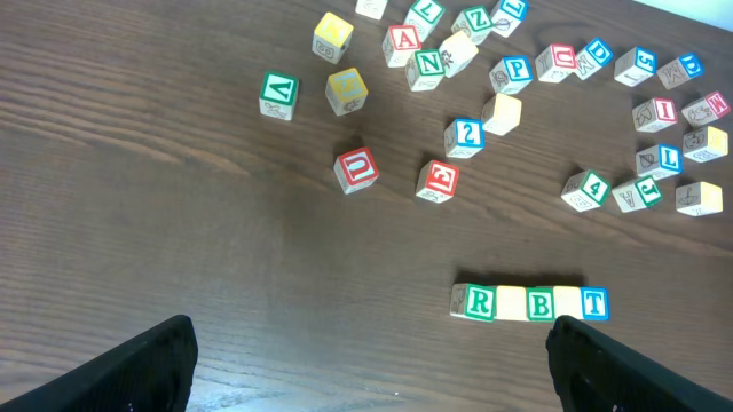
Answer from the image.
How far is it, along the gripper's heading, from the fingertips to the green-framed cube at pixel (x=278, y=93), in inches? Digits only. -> 10.9
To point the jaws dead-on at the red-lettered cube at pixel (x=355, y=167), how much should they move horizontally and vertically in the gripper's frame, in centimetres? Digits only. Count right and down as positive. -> -1.3, 4.5
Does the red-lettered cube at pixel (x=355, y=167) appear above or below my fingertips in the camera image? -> above
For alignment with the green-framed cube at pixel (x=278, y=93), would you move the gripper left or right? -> left
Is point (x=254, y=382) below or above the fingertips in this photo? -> below
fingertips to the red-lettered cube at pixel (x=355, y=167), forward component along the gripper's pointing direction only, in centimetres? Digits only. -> 24.8
